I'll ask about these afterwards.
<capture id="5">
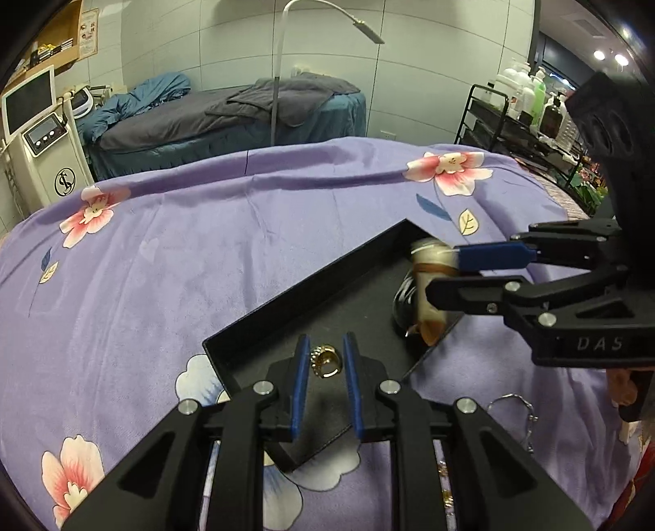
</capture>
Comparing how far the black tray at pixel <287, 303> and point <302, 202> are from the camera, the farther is point <302, 202>.
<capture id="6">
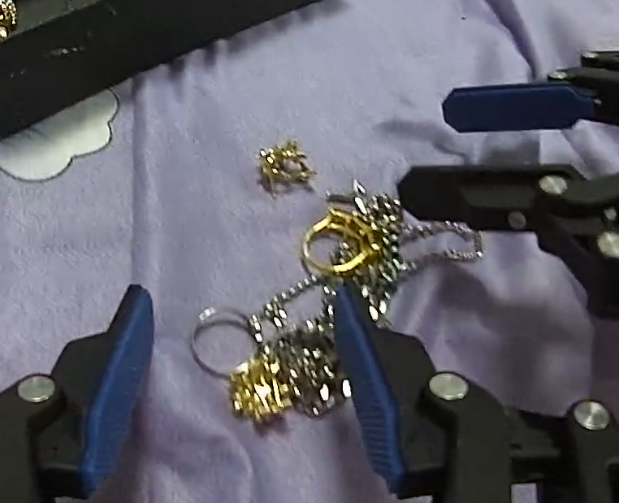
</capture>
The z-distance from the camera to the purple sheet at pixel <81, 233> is 14.5 cm.
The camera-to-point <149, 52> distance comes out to 17.9 cm.
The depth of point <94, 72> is 16.4 cm.
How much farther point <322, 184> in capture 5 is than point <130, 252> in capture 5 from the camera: 8.1 cm.
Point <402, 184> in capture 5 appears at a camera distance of 32.6 cm.
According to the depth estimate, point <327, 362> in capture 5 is 16.5 cm from the camera.
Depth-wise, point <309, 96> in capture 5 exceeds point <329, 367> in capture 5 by 45.0 cm.
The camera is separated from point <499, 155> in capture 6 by 20.3 cm.
